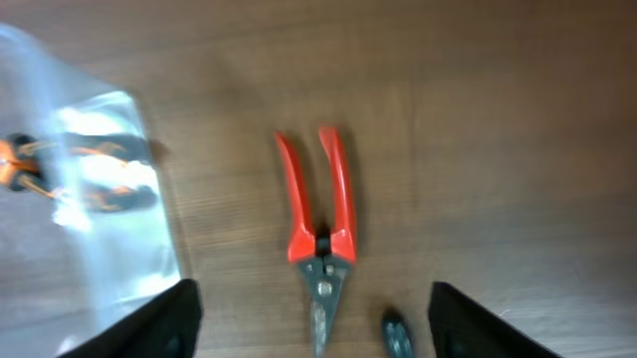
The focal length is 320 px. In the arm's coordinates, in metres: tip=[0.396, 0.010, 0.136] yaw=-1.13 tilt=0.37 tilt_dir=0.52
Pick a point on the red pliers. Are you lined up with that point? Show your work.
Red pliers: at (321, 255)
Going straight down, the gripper lands at: (322, 211)
Gap right in the image ≈ 0.000 m
Gap up in the image ≈ -0.030 m
Image right, in the arm's axes = (cos(yaw), sin(yaw)) = (cos(-1.13), sin(-1.13)) = (0.427, -0.904)
Image up, in the arm's axes = (-sin(yaw), cos(yaw)) = (0.904, 0.427)
Move = gap right * image right + gap up * image up = 0.000 * (0.427, -0.904) + (-0.030) * (0.904, 0.427) = (-0.027, -0.013) m
New position = tip + move = (0.396, 0.010) + (-0.027, -0.013) = (0.369, -0.003) m
Distance to move = sqrt((-0.027)^2 + (-0.013)^2) = 0.030 m
Lined up (within 0.02 m)? 0.030 >= 0.02, so no
